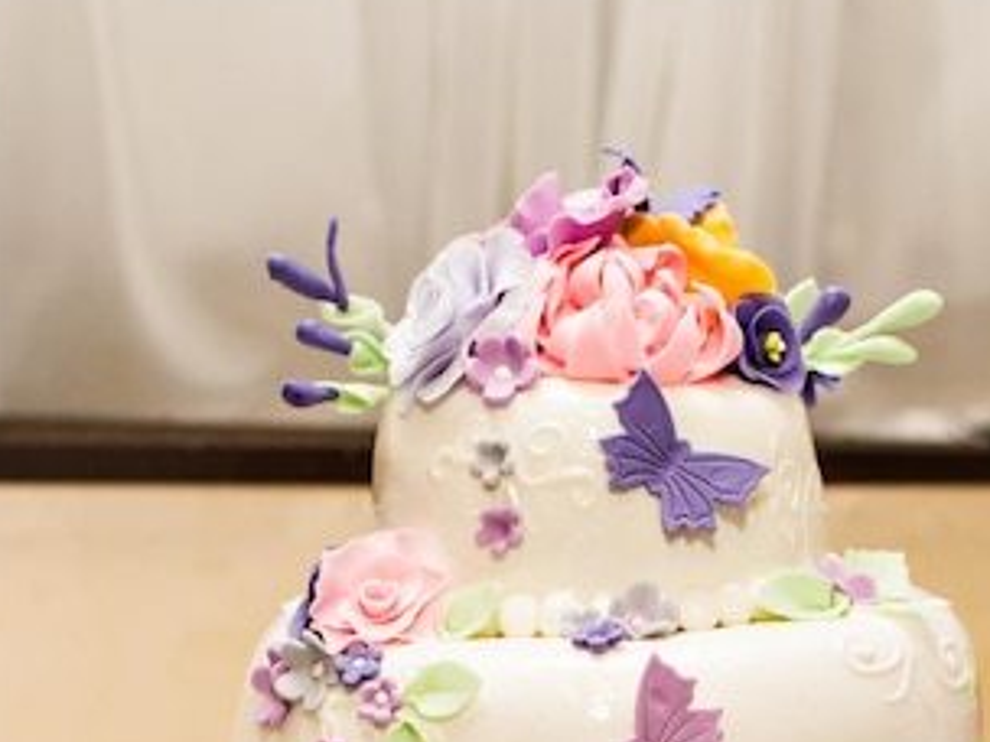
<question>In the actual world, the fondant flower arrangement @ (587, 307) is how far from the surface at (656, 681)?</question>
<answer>0.127 m.</answer>
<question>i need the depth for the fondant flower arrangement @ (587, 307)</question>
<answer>1.077 m.</answer>
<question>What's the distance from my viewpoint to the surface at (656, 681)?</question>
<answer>1.028 m.</answer>
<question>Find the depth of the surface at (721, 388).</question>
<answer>1.078 m.</answer>
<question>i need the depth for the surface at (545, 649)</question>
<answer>1.053 m.</answer>
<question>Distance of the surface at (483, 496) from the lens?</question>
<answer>1.073 m.</answer>
